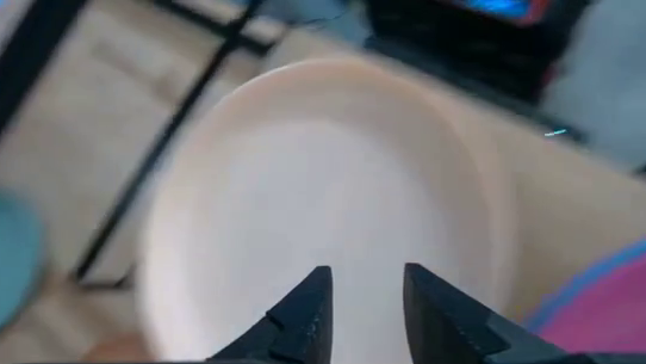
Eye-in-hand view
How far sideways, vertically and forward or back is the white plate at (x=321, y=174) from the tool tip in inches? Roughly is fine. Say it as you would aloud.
One inch to the left, zero inches up and five inches forward
